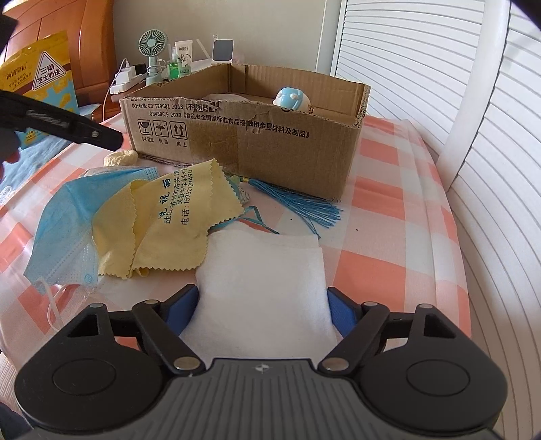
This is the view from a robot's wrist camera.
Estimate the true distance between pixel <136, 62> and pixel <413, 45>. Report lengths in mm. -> 998 mm
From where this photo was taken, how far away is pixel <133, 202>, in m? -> 0.176 m
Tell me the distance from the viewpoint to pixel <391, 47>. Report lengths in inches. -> 17.1 in
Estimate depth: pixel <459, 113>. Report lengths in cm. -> 25.1 cm
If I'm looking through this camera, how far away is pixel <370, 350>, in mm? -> 64 mm
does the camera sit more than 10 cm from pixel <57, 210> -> yes
